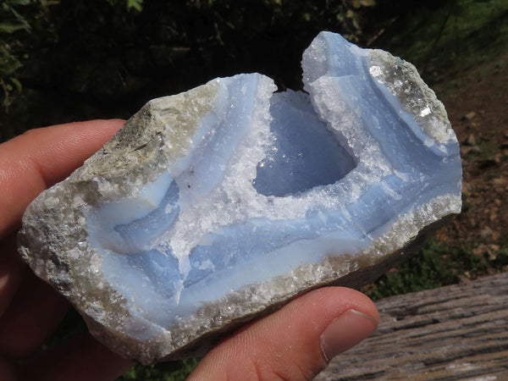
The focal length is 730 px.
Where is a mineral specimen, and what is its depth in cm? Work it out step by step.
Location: (246, 198)
Opposite edges: (46, 279), (446, 117)
Span in the image = √((446 − 46)² + (279 − 117)²) = 432 px
True span ≈ 9.7 cm
Depth = focal length × true span / span in the image = 730 × 9.7 / 432 = 16.4 cm
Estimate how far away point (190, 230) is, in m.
0.163
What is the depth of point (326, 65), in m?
0.175
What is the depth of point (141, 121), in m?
0.164
